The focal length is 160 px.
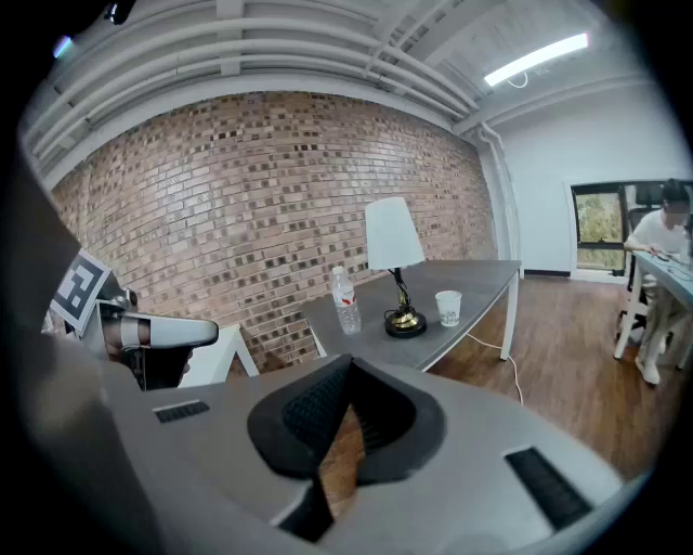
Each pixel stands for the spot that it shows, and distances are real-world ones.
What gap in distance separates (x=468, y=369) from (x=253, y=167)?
2.081 metres

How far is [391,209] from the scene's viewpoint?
1.208 ft

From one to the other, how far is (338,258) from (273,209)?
0.508 meters

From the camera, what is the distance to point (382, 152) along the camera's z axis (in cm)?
116.8

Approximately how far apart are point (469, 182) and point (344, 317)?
99.72 inches

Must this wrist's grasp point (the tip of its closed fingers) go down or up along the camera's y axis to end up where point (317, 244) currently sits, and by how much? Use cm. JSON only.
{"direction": "up", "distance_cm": 24.3}

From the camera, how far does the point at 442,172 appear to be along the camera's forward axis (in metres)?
1.502

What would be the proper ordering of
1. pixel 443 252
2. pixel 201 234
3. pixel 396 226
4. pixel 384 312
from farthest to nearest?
pixel 443 252 > pixel 201 234 > pixel 384 312 > pixel 396 226

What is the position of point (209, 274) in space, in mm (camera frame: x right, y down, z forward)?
(-781, 2, 759)

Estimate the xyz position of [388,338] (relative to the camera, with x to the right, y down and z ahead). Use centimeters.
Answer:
(11.8, 18.9, 45.4)

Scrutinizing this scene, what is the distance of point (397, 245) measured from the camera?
1.214ft

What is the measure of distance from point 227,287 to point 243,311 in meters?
0.164

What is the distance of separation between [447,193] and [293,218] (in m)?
1.659

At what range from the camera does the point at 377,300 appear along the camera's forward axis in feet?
2.515

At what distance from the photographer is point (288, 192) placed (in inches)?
35.84

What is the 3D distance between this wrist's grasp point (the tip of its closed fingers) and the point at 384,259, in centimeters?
30.6

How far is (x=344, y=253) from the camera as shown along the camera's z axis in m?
1.091

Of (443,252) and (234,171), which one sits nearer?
(234,171)

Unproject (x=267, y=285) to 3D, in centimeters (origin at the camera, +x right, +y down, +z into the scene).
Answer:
(-47.1, 6.6, 90.4)

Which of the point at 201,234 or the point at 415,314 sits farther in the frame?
the point at 201,234

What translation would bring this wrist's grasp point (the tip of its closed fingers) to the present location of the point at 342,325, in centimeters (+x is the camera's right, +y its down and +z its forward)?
(-1.0, 11.9, 42.4)

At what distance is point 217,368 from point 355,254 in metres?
0.979

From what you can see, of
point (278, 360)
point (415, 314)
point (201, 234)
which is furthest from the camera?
point (278, 360)

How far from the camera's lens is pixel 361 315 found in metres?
0.645

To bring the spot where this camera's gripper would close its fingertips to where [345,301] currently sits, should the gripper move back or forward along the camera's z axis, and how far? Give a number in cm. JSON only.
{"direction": "forward", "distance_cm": 38.6}

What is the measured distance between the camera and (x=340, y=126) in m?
1.004

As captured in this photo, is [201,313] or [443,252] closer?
[201,313]
